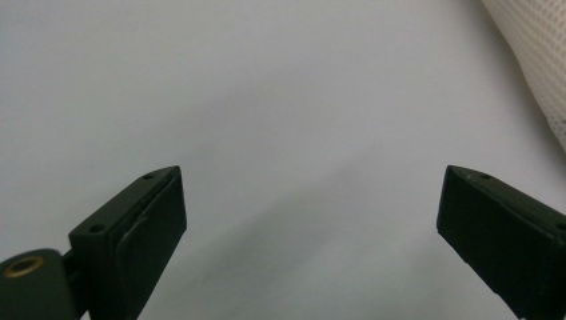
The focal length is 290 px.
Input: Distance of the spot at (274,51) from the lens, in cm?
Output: 19.6cm
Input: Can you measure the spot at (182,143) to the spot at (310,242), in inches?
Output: 3.4in
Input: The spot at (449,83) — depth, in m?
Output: 0.193m
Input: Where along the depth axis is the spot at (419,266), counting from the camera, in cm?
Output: 13.9cm
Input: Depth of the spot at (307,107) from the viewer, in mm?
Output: 176mm
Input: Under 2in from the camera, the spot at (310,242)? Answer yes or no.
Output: No
